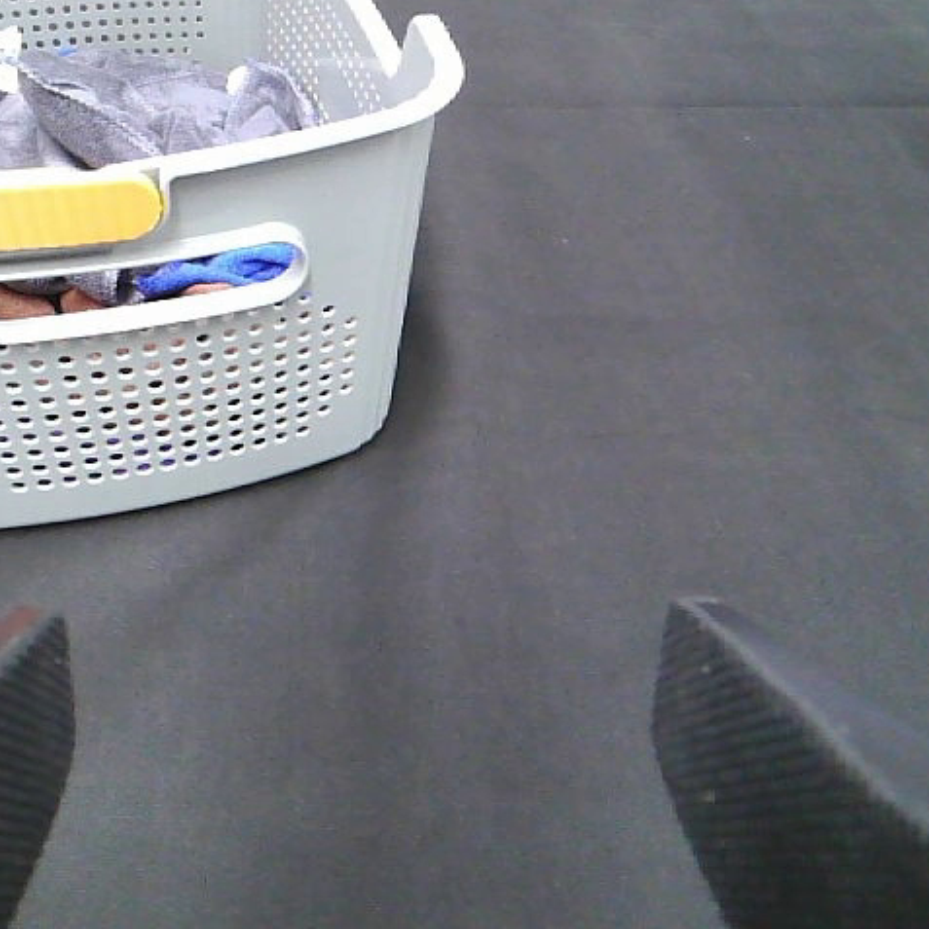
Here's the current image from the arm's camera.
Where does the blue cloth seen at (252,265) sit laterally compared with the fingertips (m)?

0.048 m left

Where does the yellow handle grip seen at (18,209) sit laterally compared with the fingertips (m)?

0.101 m left

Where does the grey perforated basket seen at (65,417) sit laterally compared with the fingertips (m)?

0.113 m left

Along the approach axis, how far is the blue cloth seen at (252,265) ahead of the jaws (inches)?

14.0 in

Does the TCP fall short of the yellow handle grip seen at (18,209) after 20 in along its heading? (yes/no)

no

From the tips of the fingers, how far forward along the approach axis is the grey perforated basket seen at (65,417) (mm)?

255 mm

